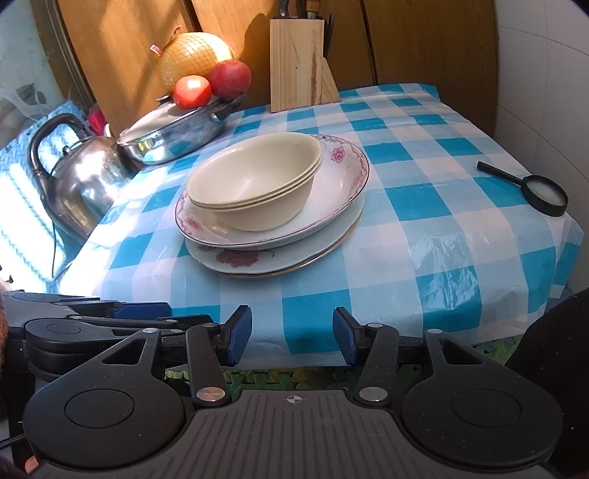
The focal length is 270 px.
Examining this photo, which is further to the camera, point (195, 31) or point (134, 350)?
point (195, 31)

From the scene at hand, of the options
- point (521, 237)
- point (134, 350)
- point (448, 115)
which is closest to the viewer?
point (134, 350)

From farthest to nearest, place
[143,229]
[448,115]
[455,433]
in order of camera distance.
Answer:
[448,115] > [143,229] > [455,433]

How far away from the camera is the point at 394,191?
266 mm

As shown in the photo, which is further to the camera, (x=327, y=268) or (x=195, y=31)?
(x=195, y=31)

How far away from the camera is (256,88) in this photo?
0.577 m

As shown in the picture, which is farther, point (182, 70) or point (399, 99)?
point (399, 99)

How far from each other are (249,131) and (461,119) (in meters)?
0.397

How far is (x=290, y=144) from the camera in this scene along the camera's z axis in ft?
0.773

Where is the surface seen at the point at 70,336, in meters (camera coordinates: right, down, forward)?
(-0.108, 0.042, 0.095)

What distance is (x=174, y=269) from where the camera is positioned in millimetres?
260

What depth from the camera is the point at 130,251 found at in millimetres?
302

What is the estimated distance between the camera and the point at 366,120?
42.0cm

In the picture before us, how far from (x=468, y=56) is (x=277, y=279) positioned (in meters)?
0.720

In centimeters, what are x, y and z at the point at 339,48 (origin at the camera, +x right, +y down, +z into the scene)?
(10.5, -46.2, 50.1)

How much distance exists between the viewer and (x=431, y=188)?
10.18 inches

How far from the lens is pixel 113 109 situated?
59.3 centimetres

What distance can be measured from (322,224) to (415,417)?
15.1cm

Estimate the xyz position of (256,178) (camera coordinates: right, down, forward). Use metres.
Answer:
(-0.036, -0.068, 0.256)

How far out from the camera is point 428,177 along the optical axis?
27.4cm

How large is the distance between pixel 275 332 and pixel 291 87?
1.657ft

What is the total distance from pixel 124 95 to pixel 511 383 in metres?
0.873

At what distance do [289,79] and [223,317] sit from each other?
1.632ft
